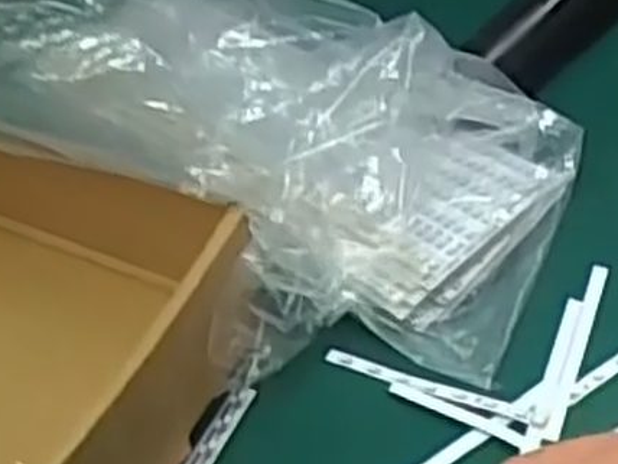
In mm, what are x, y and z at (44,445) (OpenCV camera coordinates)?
(-100, 80, 427)

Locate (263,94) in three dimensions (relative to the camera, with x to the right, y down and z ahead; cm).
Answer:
(-1.8, -5.5, 46.3)

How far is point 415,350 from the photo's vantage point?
0.437 metres

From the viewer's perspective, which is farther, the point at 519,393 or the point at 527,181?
the point at 527,181

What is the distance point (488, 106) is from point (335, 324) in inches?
4.68

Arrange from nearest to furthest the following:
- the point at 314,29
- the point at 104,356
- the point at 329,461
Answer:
the point at 329,461 < the point at 104,356 < the point at 314,29

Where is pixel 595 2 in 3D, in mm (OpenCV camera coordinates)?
(144, -115, 573)

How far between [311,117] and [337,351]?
9.4 cm

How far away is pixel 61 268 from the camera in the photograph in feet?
1.618

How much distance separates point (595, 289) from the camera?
459mm

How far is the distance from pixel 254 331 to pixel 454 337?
7.8 cm

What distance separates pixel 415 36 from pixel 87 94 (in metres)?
0.129

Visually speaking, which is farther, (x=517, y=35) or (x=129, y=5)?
(x=517, y=35)

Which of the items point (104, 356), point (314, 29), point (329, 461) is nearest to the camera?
point (329, 461)

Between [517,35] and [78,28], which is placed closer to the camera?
[78,28]

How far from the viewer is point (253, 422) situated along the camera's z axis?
16.93 inches

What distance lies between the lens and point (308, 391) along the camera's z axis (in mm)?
440

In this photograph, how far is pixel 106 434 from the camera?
362 mm

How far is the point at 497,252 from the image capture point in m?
0.469

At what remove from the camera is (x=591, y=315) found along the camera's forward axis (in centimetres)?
45.0

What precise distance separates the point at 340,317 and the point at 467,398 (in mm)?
60

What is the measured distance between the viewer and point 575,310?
45.2cm

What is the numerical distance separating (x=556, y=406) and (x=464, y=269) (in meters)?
0.072
